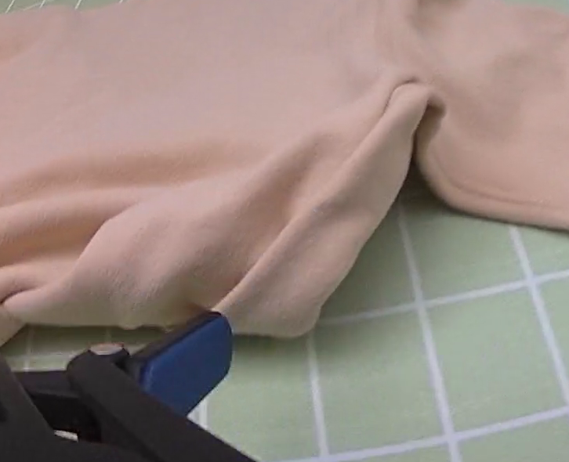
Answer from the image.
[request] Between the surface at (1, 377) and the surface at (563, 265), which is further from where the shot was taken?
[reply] The surface at (563, 265)
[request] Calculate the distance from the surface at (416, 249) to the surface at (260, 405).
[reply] Approx. 7.5 cm
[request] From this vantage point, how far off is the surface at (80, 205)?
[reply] Approx. 20.3 cm
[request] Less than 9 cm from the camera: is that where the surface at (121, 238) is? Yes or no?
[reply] No
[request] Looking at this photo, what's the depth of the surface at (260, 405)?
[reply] Approx. 17.8 cm
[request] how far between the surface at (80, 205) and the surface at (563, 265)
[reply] Approx. 17.0 cm
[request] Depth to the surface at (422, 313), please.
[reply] Approx. 18.4 cm
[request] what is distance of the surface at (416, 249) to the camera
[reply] Approx. 19.8 cm
